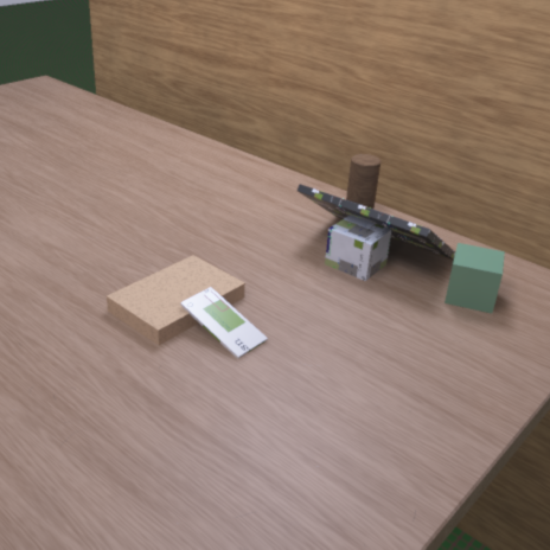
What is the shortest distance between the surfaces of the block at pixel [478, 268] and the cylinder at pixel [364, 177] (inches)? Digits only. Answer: 6.7
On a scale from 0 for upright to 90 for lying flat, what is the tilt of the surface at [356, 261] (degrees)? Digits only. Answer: 0
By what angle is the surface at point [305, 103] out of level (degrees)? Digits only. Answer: 90
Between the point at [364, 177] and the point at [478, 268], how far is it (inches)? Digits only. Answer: 9.0
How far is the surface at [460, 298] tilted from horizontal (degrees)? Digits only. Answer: 90
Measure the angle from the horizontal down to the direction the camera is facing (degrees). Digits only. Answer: 32
